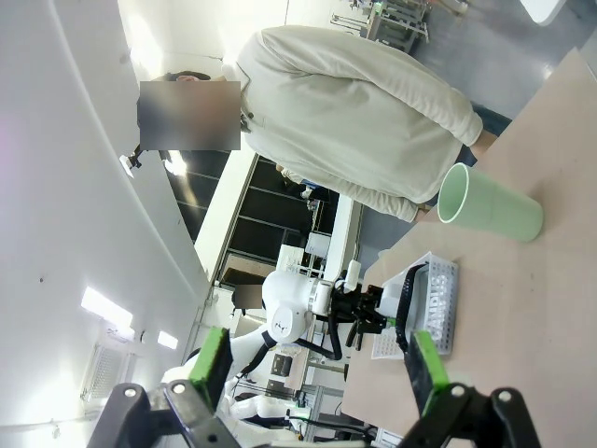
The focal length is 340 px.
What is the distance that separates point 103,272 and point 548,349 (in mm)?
2745

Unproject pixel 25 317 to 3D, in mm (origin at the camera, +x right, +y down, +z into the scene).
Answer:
(-1607, 512, 1474)

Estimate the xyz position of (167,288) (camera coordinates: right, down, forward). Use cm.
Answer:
(-156.0, 69.1, 376.9)

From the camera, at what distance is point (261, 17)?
3.437 m

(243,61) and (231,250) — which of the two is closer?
(243,61)

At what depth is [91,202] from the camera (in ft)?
6.704

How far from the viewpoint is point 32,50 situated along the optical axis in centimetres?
112.1

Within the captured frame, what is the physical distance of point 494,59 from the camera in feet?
6.060

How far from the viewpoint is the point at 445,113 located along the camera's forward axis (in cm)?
66.5

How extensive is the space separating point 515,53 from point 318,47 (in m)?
1.741

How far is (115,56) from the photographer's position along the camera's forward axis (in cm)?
183.0

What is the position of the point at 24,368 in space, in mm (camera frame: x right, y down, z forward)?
(-1677, 841, 1447)

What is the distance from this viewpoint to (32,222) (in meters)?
1.478

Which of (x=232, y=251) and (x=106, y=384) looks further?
(x=232, y=251)

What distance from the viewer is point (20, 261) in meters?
1.417

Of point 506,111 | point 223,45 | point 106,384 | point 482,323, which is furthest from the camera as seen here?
point 223,45

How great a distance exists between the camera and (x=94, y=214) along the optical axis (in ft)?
6.895

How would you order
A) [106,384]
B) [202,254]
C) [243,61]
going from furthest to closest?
1. [202,254]
2. [106,384]
3. [243,61]

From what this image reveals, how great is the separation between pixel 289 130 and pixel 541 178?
1.988 ft

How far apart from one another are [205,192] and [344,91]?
505.2cm

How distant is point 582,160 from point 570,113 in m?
0.087

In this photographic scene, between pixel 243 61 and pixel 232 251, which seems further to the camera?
pixel 232 251

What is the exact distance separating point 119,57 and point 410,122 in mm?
2087
